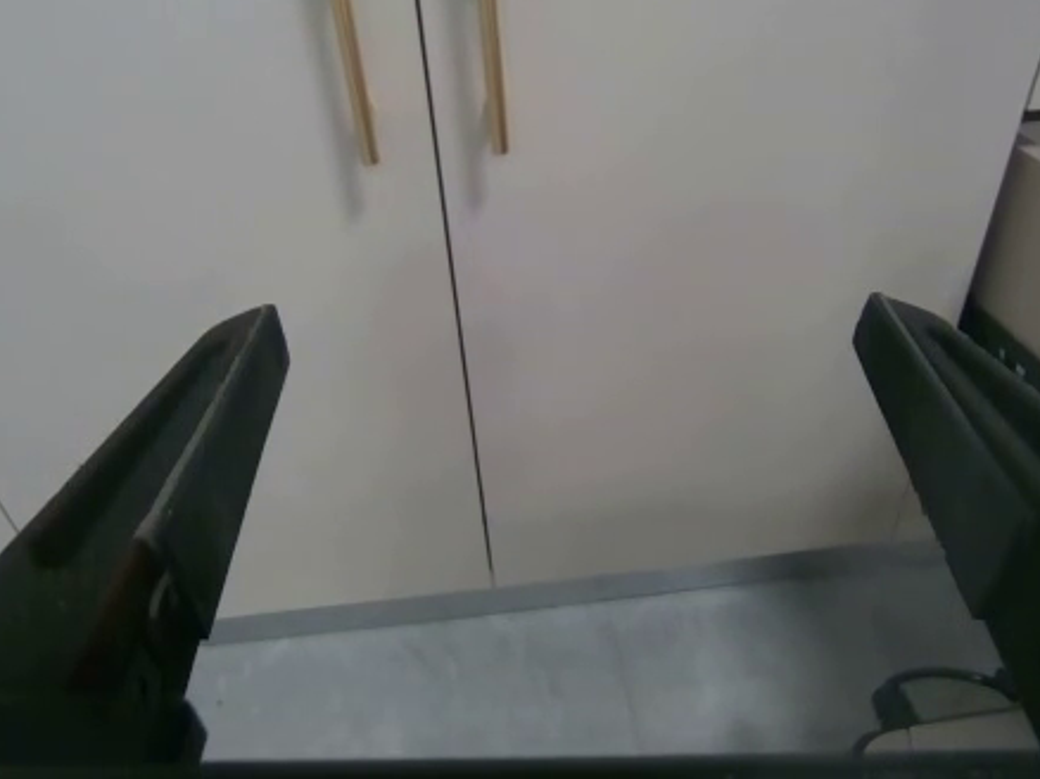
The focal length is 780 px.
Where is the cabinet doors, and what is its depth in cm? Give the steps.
Location: (711, 231)
Opposite edges: (454, 254), (974, 254)
Size in pixels = 974 - 454 = 520 px
Actual size ~ 41.0 cm
Distance = focal length * actual size / size in pixels = 780 * 41.0 / 520 = 61.5 cm
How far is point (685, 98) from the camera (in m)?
0.52
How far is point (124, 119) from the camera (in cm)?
49.3
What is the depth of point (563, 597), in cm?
88.4
